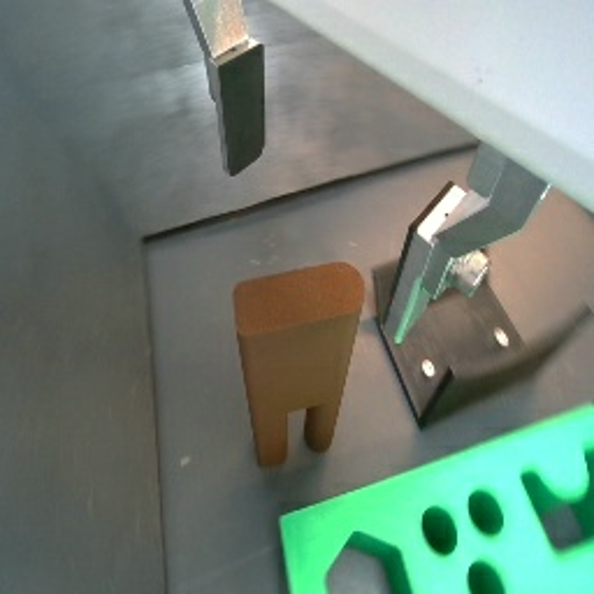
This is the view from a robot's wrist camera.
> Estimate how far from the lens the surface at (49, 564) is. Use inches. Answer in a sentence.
The distance between the lens and the surface at (49, 564) is 7.8 inches.
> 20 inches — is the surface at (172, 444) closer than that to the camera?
yes
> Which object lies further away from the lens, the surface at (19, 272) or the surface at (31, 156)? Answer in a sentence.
Ranking the surface at (19, 272) and the surface at (31, 156) by depth, the farther comes out as the surface at (31, 156).
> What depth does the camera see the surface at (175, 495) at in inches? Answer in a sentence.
Along the camera's viewing axis, the surface at (175, 495) is 10.9 inches out.
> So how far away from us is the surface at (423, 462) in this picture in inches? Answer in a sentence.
Looking through the camera, the surface at (423, 462) is about 11.3 inches away.
